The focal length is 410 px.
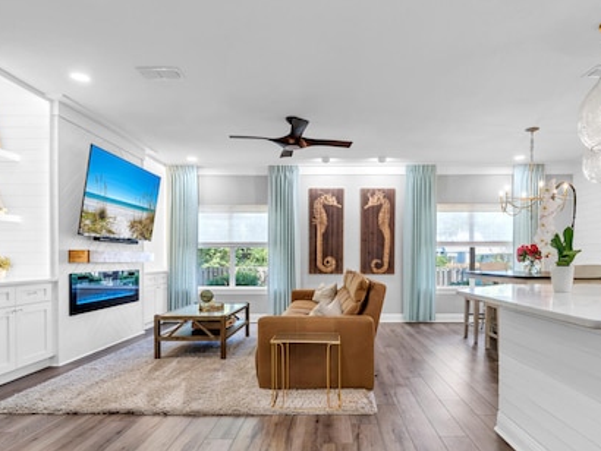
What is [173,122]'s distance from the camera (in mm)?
5093

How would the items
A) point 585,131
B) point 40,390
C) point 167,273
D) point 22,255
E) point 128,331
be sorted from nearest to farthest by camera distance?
point 585,131
point 40,390
point 22,255
point 128,331
point 167,273

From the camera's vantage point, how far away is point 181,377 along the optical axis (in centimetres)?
376

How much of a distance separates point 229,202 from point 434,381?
481 centimetres

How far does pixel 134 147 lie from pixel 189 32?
3295 millimetres

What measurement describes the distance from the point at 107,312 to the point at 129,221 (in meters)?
1.18

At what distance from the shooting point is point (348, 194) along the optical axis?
6978 mm

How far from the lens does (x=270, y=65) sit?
139 inches

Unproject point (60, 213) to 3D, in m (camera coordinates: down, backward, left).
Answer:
(-0.09, -4.47, 2.40)

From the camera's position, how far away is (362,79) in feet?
12.3

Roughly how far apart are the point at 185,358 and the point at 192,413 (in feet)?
5.32

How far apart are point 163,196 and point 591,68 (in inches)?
241

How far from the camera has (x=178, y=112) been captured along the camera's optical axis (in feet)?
15.5

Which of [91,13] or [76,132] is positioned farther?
[76,132]

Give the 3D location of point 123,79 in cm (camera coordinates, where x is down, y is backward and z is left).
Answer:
(-126, -397, 153)

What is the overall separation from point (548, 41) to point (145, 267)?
5.92 meters

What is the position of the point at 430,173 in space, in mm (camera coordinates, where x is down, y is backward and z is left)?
(-840, -6749, -2181)

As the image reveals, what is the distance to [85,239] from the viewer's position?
486 cm

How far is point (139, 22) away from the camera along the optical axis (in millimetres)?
3003

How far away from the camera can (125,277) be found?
5.57 meters

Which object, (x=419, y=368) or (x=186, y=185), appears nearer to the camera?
(x=419, y=368)

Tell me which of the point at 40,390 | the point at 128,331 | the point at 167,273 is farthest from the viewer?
the point at 167,273

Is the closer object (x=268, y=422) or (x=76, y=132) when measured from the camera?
(x=268, y=422)
